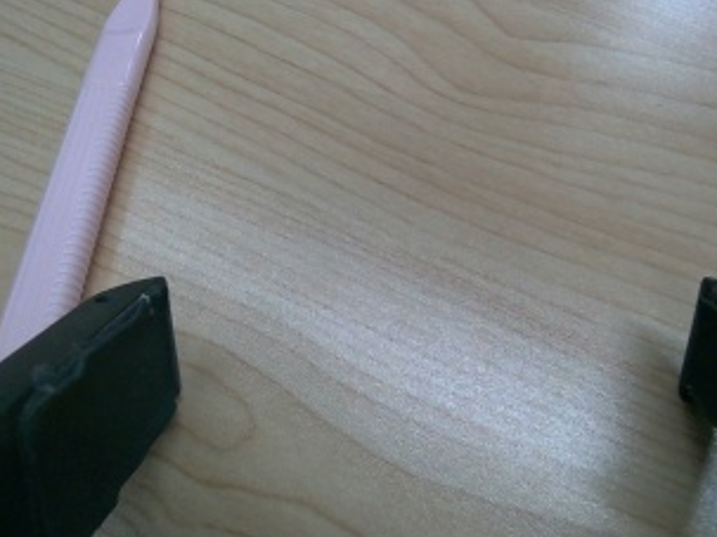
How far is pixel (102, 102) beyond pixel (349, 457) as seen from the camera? 3.1 cm
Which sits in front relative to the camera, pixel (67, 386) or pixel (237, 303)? Pixel (67, 386)
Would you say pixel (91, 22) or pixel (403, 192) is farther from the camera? Pixel (91, 22)
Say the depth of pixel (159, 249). 11.4 cm
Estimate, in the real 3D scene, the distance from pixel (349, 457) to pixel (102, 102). 9.9 cm
